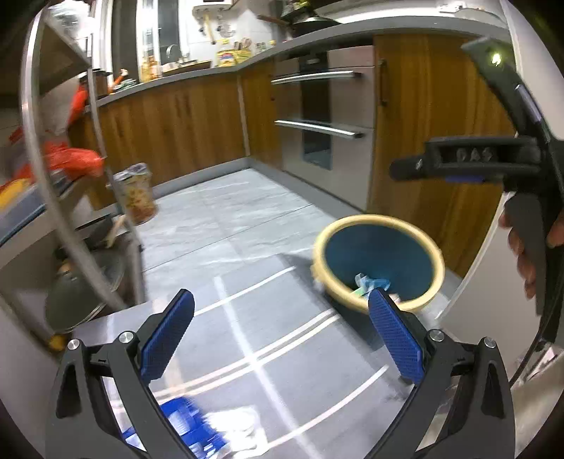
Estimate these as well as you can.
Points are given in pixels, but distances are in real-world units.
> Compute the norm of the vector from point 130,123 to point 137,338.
1452 millimetres
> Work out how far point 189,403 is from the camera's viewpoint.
186 millimetres
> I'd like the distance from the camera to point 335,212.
941 millimetres
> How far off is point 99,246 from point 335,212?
941 millimetres
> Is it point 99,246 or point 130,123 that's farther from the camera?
Point 130,123
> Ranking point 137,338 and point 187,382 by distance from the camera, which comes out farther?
Point 187,382
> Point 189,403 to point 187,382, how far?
52 millimetres
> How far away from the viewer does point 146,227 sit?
1037 millimetres
